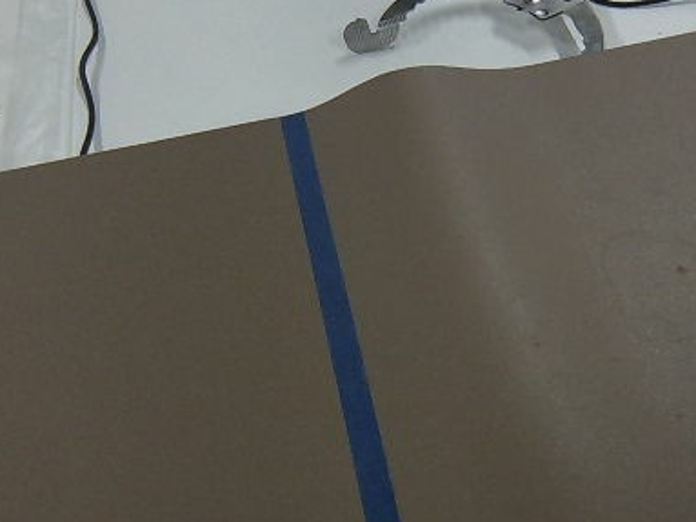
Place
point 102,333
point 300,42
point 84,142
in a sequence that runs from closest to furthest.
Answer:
point 102,333
point 84,142
point 300,42

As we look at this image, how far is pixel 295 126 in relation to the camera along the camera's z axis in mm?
352

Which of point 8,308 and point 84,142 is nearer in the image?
point 8,308

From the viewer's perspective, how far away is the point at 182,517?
0.260m

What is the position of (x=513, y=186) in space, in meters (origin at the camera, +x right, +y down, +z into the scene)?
(0.063, -0.029, 0.320)

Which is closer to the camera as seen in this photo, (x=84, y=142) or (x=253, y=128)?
(x=253, y=128)

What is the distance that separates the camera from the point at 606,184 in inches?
12.45

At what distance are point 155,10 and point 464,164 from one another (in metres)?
0.339

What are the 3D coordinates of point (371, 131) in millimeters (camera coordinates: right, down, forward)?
(10, -52, 342)

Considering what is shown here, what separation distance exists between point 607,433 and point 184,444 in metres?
0.134

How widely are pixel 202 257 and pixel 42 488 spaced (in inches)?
3.77

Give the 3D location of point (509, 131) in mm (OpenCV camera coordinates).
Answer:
(65, -52, 337)

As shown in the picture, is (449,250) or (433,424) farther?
(449,250)

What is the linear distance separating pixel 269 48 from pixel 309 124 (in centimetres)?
22.2

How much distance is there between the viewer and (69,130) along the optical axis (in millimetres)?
528

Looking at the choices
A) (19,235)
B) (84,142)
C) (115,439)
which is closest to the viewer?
(115,439)

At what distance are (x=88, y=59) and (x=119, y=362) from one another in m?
0.326

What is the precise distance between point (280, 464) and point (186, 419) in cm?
3.6

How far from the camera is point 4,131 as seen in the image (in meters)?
0.533

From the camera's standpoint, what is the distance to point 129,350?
0.298 m

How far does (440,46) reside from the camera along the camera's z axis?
1.772 ft

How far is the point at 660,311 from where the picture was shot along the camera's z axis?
11.01 inches

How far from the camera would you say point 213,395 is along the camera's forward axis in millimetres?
283
